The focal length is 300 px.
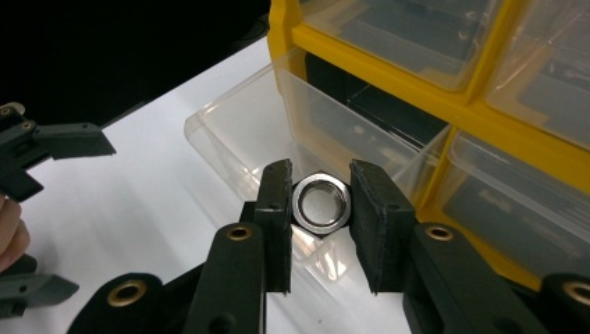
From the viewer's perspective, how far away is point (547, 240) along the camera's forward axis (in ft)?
0.514

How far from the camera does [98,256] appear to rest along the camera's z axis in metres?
0.252

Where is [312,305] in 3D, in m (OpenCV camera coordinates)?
(0.012, 0.096, 0.208)

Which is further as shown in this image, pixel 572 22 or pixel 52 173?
pixel 52 173

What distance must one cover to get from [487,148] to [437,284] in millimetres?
112

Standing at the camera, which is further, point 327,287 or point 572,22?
point 327,287

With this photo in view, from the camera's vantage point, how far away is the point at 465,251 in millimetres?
62

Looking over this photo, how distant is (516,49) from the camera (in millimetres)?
115

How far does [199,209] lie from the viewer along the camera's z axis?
26.7 centimetres

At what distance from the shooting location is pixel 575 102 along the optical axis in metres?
0.111

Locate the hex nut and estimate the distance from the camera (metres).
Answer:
(320,202), 0.090 metres

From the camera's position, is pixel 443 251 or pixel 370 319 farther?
pixel 370 319

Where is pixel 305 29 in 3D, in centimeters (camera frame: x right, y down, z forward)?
(0.7, -8.9, 19.6)

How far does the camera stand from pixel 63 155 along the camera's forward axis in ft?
0.650

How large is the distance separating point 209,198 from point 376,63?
18.3 centimetres

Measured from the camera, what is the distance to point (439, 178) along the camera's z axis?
18.6 centimetres

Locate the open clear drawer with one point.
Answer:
(292, 139)

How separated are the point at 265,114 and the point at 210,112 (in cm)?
5.0

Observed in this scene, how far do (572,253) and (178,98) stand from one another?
374 millimetres
